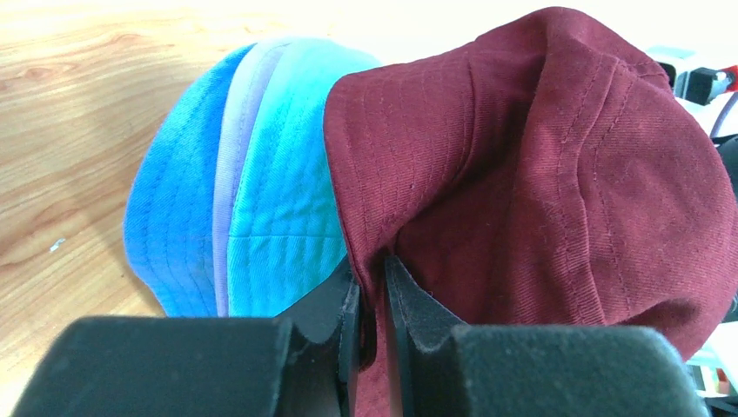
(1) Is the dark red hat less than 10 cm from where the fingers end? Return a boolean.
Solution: True
